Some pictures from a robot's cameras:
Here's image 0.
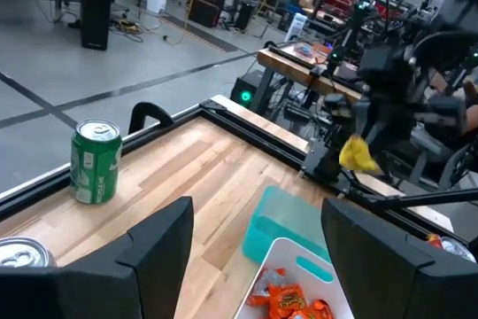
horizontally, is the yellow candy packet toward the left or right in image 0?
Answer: right
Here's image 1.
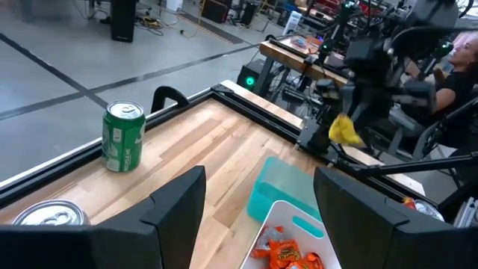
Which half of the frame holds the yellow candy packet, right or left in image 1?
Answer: right
